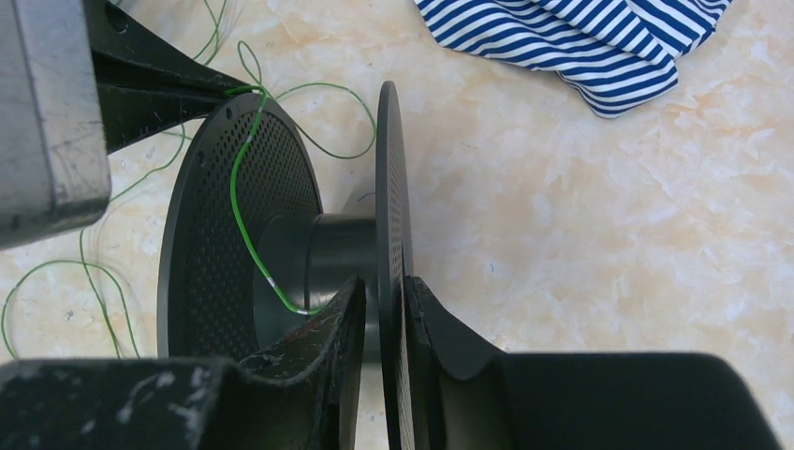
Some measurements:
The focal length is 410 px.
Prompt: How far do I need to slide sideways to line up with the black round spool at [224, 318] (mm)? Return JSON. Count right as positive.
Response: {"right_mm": -60}

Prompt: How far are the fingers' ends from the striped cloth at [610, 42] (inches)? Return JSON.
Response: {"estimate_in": 9.7}

